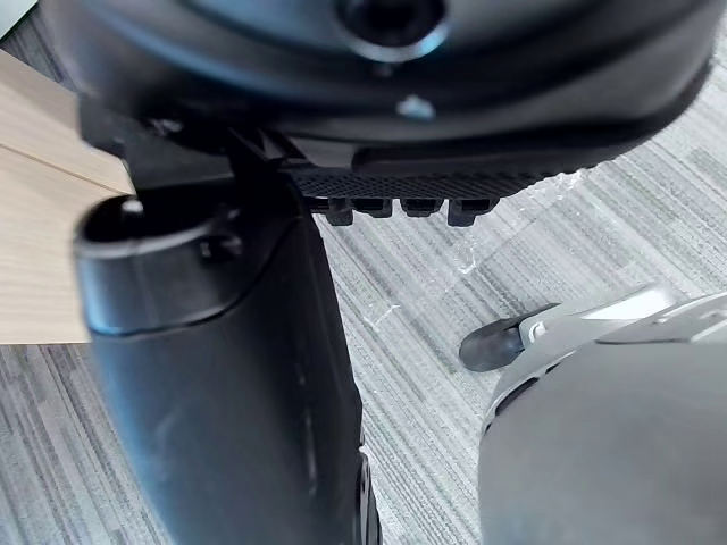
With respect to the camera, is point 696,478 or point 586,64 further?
point 696,478

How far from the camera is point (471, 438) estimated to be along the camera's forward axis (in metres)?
0.550

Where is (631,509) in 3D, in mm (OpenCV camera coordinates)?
(71, 63, 91)

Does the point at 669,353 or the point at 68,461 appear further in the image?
the point at 68,461

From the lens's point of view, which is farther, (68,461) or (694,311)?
(68,461)

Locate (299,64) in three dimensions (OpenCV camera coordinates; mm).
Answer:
(-8, -25, 39)

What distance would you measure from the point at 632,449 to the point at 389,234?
546mm

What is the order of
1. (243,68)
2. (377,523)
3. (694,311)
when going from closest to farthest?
(243,68) → (377,523) → (694,311)

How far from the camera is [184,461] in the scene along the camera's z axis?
4.2cm

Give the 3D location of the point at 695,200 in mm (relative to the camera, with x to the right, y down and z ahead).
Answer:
(505, -123, 517)

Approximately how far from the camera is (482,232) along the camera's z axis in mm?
588

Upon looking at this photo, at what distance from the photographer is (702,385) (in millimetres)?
101

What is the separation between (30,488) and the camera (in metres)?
0.771

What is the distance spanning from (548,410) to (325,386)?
5.14 inches

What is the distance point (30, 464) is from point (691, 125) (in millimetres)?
1512

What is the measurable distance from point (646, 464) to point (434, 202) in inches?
3.87

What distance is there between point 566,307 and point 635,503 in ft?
1.668

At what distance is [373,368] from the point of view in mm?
604

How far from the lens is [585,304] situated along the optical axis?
535 millimetres

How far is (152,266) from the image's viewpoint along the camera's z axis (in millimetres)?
36

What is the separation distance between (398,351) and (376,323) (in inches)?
2.47

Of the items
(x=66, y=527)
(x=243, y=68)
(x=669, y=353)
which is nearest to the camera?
(x=243, y=68)

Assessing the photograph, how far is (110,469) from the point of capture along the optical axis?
71.7 centimetres
